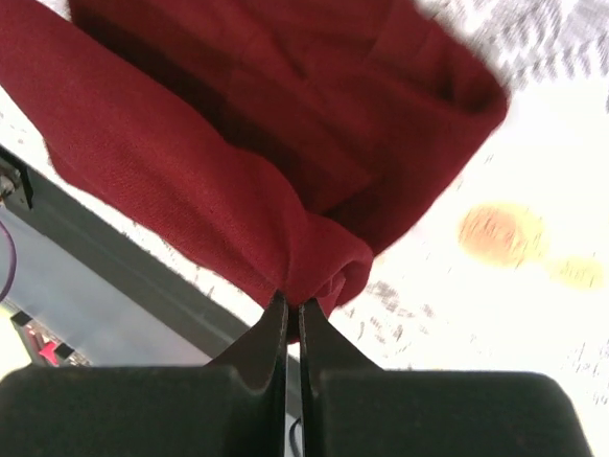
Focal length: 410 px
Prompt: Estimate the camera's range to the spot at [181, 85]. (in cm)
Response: ~23.5cm

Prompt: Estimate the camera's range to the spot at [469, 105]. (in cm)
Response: ~17.4cm

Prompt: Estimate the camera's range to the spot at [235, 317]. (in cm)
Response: ~39.4cm

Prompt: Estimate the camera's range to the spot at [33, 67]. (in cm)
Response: ~17.9cm

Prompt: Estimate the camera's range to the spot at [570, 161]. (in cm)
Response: ~17.5cm

